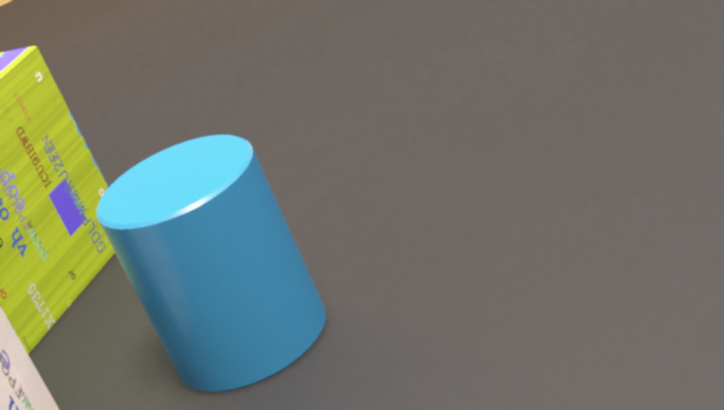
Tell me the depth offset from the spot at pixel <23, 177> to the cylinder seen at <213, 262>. -10.9cm.
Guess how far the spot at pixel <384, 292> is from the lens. 53.5cm.
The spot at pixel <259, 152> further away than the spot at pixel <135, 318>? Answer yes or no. Yes.
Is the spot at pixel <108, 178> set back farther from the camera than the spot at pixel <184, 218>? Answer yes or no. Yes.
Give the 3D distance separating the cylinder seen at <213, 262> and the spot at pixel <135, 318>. 10.8cm.
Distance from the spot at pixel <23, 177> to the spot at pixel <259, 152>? 12.3cm.
